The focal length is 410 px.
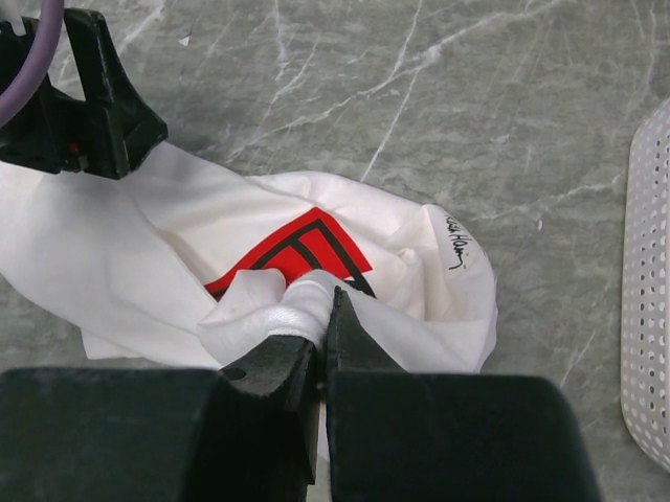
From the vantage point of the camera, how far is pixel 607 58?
381mm

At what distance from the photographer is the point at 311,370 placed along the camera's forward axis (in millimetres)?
78

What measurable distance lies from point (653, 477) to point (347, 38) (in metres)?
0.454

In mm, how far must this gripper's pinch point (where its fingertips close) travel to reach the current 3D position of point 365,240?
175

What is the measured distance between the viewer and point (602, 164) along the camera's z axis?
0.364m

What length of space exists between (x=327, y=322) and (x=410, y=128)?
297 mm

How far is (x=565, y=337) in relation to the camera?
340mm

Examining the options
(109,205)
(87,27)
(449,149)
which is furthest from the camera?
(449,149)

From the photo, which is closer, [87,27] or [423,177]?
[87,27]

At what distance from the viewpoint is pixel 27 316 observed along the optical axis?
13.45 inches

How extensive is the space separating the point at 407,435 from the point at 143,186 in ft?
1.213

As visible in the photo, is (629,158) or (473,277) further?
(629,158)

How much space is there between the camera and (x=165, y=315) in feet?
1.020

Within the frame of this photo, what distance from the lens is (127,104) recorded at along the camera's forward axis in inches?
11.10

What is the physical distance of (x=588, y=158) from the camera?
365 millimetres

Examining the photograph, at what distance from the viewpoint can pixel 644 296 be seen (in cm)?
30.0

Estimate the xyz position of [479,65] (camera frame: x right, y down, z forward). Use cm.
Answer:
(12.7, -17.1, 37.9)

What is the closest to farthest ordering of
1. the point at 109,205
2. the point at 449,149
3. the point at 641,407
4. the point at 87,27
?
the point at 87,27 → the point at 641,407 → the point at 109,205 → the point at 449,149

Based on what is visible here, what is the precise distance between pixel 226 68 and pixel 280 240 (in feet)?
0.584

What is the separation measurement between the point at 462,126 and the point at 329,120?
12.0cm

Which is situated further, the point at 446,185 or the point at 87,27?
the point at 446,185

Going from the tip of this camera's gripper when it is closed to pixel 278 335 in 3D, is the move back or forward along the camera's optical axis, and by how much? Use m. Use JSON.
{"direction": "back", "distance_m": 0.051}

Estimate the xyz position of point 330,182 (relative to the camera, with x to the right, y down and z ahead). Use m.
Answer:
(-0.011, -0.055, 0.343)

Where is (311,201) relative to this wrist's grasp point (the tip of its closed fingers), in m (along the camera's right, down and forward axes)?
(-0.021, -0.058, 0.192)

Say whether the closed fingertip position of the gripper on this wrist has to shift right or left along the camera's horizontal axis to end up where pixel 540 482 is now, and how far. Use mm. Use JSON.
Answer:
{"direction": "right", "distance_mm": 19}

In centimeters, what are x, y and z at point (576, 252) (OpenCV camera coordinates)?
(20.0, 0.3, 35.2)

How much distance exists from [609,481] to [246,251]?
1.122ft
